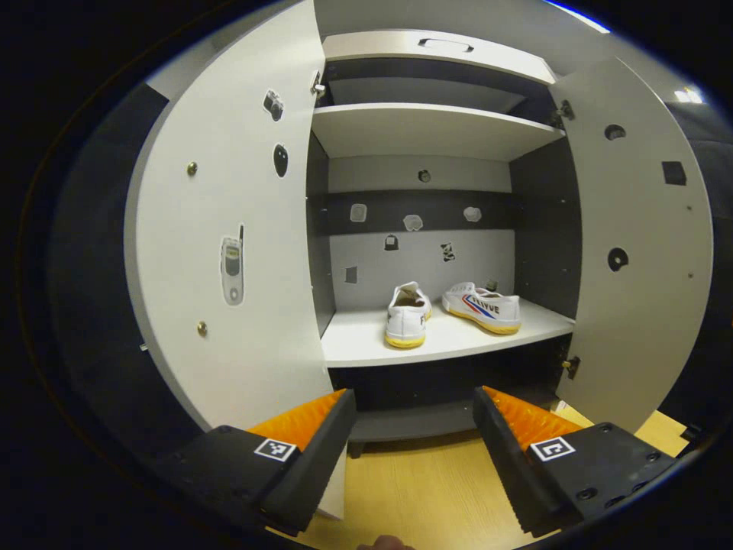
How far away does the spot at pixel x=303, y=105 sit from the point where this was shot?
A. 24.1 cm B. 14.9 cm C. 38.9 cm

A

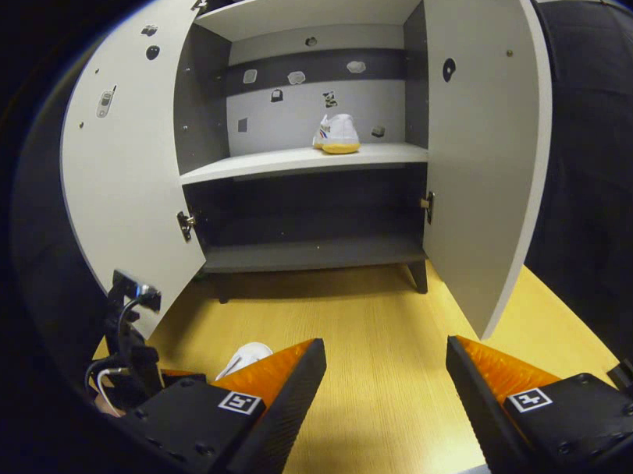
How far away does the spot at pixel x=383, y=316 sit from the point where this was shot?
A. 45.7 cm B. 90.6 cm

A

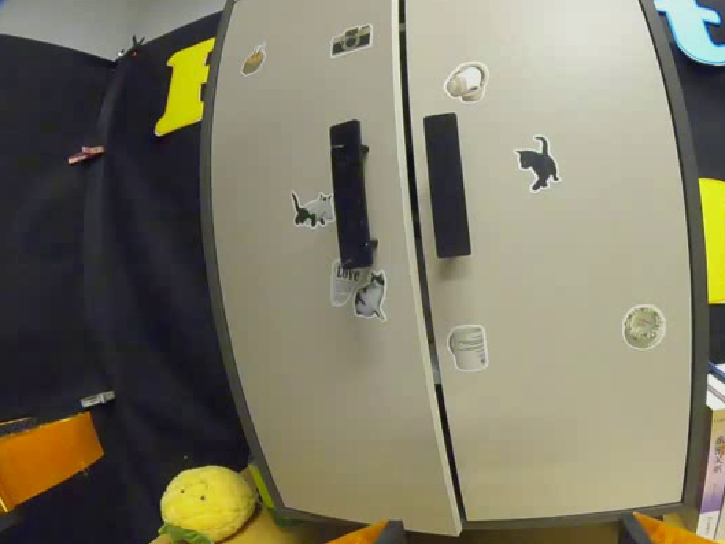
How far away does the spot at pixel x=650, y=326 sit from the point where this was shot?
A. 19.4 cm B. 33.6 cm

B

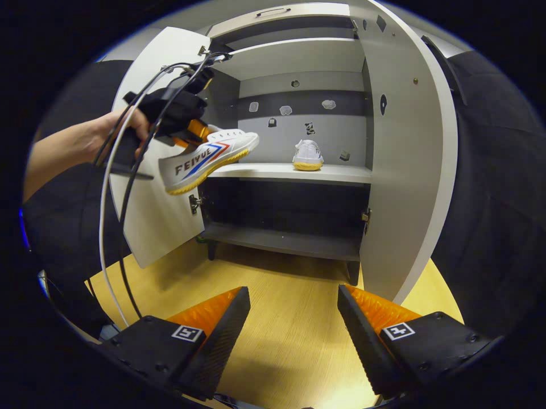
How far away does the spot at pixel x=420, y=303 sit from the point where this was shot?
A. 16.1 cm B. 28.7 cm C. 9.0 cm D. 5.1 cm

B

